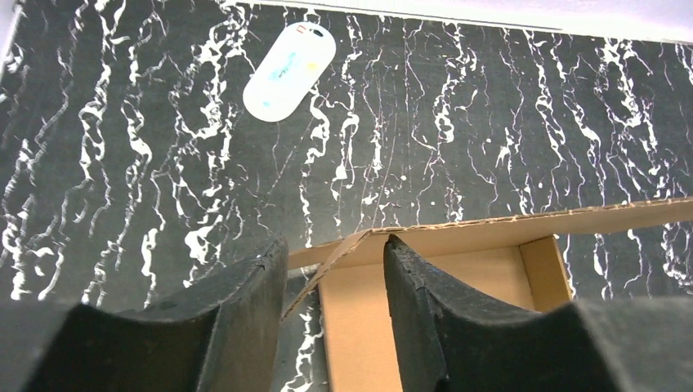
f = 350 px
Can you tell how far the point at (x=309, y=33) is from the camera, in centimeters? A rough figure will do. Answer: 49 centimeters
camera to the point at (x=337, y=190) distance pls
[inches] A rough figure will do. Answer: 17 inches
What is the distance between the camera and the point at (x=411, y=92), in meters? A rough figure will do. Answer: 0.49 meters
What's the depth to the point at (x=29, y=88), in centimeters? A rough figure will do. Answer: 43 centimeters
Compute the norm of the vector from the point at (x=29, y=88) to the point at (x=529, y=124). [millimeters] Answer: 652 millimeters
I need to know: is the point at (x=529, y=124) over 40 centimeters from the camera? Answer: yes
